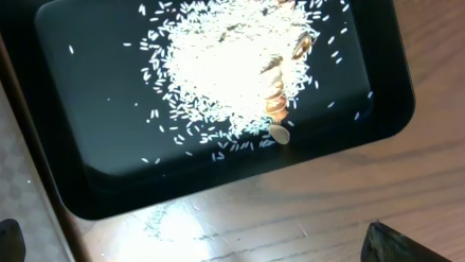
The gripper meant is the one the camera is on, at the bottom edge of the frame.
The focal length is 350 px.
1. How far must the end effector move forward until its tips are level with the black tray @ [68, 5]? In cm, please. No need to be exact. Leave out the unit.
22
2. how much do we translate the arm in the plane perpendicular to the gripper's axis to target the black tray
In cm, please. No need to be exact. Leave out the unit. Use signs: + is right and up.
-10, 4
